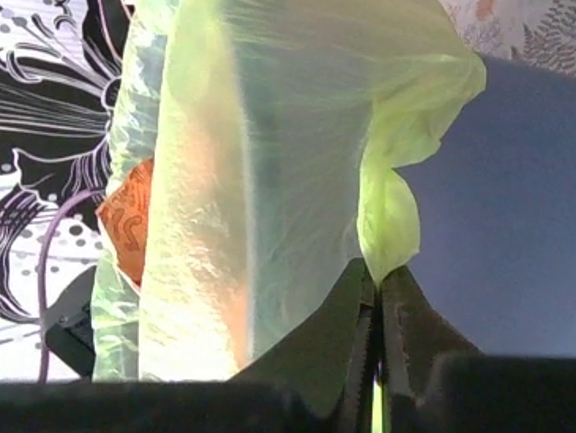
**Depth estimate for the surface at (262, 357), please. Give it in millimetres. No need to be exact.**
The depth is 88 mm.

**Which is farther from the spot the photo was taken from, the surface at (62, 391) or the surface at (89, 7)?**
The surface at (89, 7) is further away.

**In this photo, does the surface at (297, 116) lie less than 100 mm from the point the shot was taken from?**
no

